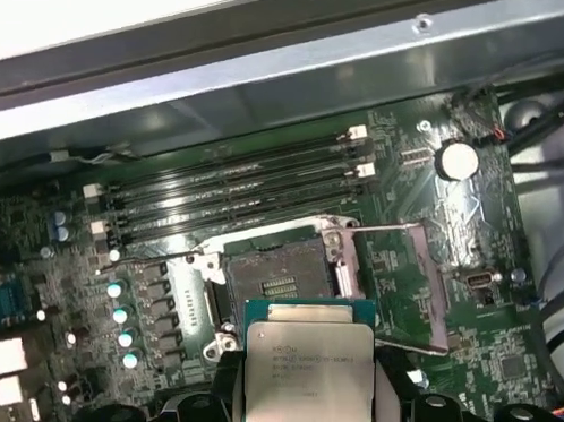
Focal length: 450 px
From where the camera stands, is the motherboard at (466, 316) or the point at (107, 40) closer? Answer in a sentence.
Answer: Of the motherboard at (466, 316) and the point at (107, 40), the shallower in depth is the point at (107, 40).
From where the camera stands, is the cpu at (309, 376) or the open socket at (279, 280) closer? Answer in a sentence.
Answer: Of the cpu at (309, 376) and the open socket at (279, 280), the shallower in depth is the cpu.
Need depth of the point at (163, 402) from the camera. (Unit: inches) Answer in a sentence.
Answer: The point at (163, 402) lies at roughly 10.5 inches from the camera.
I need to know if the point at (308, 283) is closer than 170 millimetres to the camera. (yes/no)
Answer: No.
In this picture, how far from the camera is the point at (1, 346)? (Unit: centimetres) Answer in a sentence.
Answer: The point at (1, 346) has a depth from the camera of 23.6 centimetres.
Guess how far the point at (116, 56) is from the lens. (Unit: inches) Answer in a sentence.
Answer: The camera is separated from the point at (116, 56) by 4.2 inches.
